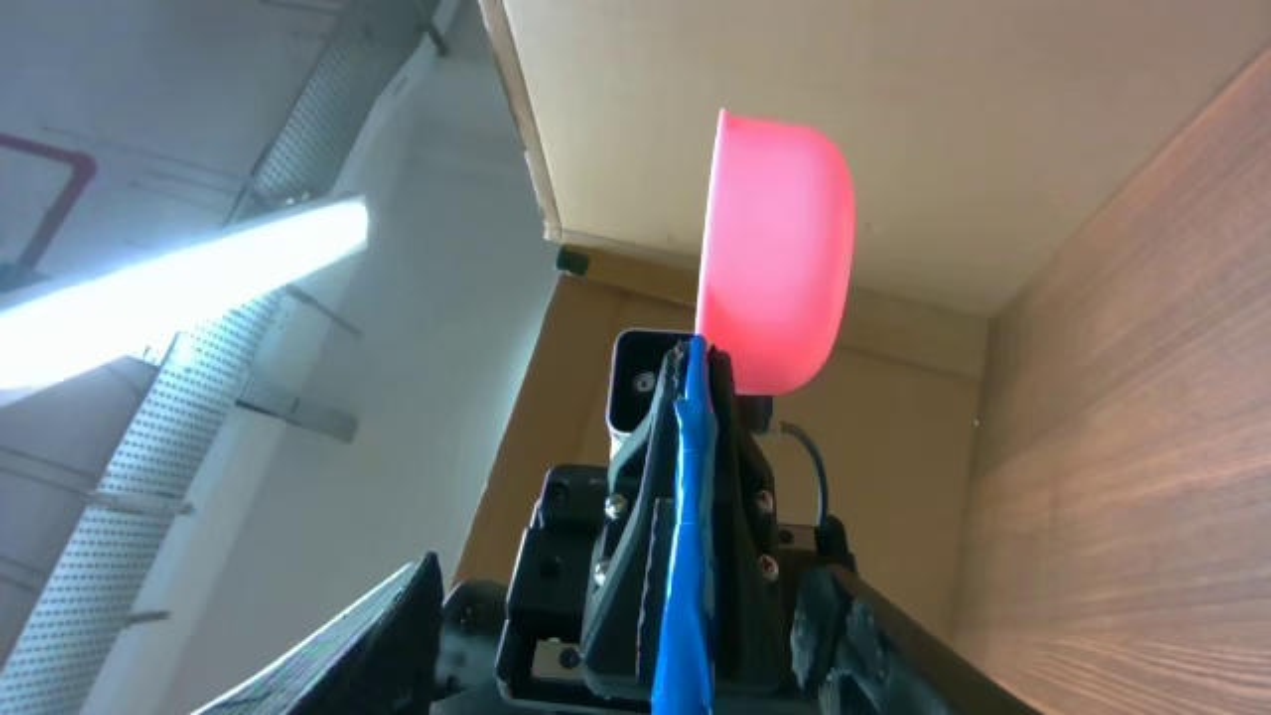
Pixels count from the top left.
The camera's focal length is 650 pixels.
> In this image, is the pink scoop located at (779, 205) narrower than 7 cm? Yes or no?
Yes
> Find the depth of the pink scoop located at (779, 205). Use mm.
150 mm
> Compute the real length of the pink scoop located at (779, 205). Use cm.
6.7 cm
